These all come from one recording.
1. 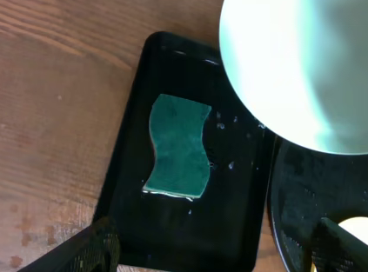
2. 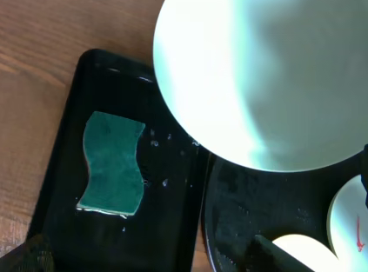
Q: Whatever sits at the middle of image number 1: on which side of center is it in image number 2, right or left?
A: Left.
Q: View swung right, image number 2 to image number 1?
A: No.
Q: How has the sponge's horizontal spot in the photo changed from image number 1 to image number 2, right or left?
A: Left.
